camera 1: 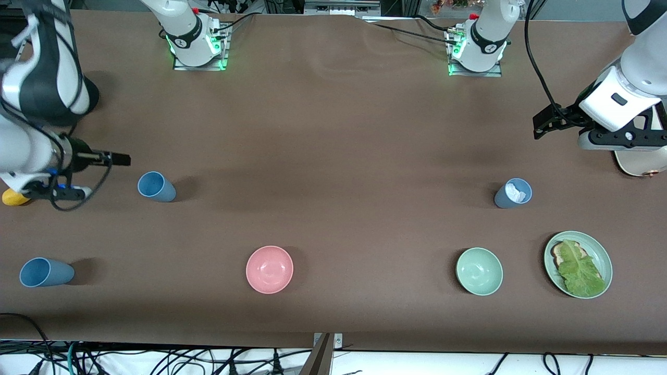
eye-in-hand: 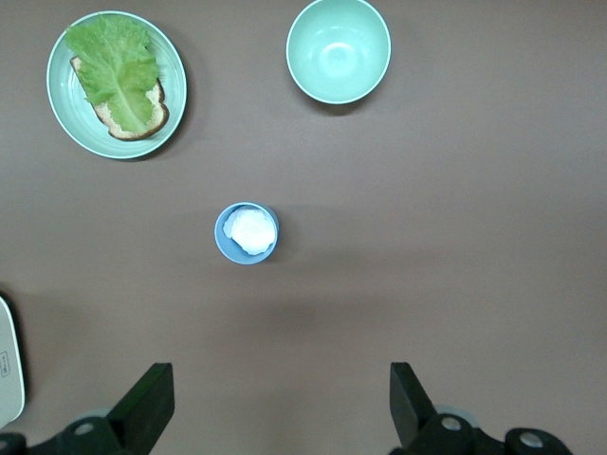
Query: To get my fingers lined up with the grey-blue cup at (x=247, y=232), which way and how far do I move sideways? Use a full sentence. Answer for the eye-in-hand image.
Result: In the left-right direction, the grey-blue cup at (x=247, y=232) is displaced from the claw by 3.0 inches left.
